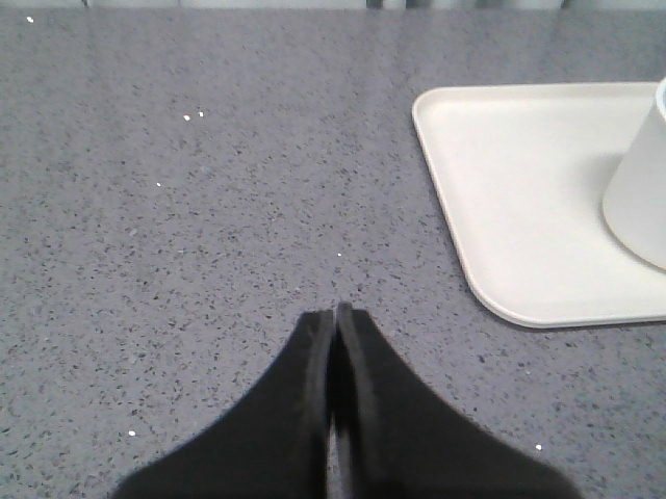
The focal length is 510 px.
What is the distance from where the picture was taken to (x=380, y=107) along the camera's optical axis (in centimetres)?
41.5

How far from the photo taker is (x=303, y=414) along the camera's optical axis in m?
0.07

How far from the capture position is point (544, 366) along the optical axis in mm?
266

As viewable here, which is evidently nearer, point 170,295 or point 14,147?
point 170,295

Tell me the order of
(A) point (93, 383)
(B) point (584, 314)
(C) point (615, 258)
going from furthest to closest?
(C) point (615, 258), (B) point (584, 314), (A) point (93, 383)

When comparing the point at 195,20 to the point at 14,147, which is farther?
the point at 195,20

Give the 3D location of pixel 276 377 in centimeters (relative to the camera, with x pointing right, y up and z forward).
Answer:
(-1.0, -2.6, 8.7)

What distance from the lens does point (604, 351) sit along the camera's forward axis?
27.3 centimetres

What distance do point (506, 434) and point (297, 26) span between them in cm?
40.7

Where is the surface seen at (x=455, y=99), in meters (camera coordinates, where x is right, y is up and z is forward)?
(0.099, 0.103, 0.416)

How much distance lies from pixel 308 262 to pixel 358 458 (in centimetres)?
23.3

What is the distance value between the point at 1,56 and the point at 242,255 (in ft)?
1.03

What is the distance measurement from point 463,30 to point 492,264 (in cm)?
29.4

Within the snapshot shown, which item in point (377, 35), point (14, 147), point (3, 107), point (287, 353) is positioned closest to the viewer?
point (287, 353)

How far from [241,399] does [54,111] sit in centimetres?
39.0

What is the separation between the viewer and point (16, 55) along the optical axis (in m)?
0.44

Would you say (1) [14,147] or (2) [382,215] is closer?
(2) [382,215]

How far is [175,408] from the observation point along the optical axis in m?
0.24

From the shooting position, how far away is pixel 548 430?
0.801 ft

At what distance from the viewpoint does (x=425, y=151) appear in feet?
1.19

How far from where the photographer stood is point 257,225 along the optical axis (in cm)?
32.5

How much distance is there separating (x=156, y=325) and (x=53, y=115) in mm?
215

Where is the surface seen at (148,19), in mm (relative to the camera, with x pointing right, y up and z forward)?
(-179, 200, 496)
